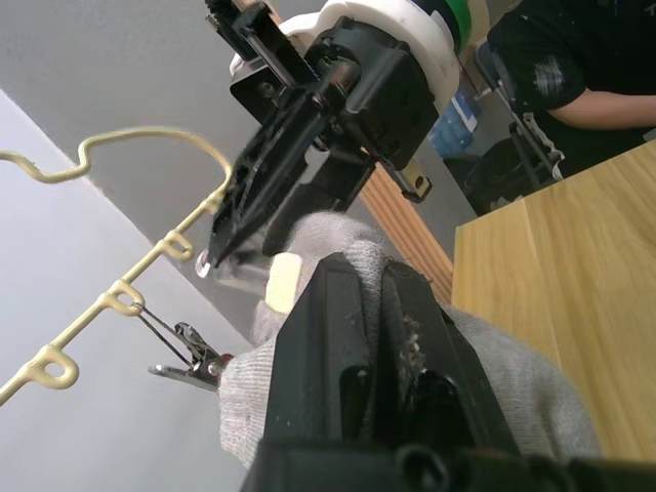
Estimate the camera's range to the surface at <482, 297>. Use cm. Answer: 47.0 cm.
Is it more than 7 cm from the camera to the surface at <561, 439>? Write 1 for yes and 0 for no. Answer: 1
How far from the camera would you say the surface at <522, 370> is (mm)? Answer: 95 mm or so.
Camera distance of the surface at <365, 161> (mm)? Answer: It's 162 mm away.
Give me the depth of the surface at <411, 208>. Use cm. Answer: I'd estimate 49.7 cm.
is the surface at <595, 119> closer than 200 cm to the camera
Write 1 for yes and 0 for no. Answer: 1
